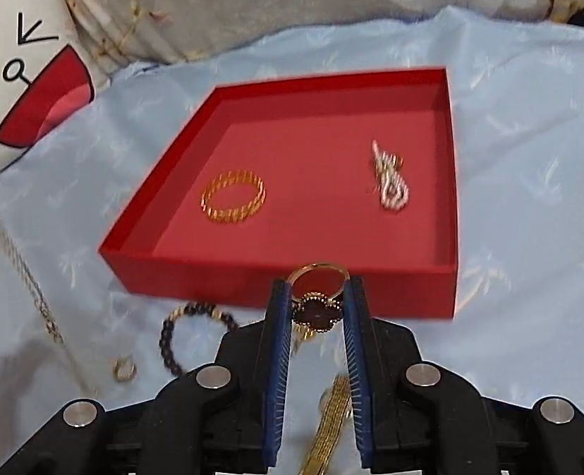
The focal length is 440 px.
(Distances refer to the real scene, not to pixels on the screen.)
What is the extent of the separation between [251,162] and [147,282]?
0.540 feet

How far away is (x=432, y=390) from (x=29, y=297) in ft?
1.255

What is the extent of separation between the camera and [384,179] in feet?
1.103

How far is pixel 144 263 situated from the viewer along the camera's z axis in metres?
0.285

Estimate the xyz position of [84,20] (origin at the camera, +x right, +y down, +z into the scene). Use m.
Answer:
(-0.370, -0.365, 0.635)

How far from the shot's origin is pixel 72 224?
0.413 m

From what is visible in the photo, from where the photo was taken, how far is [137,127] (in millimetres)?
510

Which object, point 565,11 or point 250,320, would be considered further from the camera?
point 565,11

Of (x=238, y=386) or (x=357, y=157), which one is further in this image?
(x=357, y=157)

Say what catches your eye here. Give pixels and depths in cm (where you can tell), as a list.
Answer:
- red tray (274, 283)
- dark flower (317, 308): 12.6 cm
- gold bracelet (233, 196)
- pearly bracelet (388, 177)
- thin gold chain necklace (24, 269)
- dark bead bracelet (175, 332)

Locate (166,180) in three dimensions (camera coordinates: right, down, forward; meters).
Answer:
(-0.111, -0.048, 0.370)

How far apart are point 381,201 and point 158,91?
387 millimetres

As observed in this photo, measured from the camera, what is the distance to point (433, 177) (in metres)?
0.338

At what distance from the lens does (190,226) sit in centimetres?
36.6

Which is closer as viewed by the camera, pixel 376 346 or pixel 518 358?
pixel 376 346

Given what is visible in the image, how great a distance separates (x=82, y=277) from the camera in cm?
35.3

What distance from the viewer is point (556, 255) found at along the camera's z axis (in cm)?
25.5

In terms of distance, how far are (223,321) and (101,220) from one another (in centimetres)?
20.0
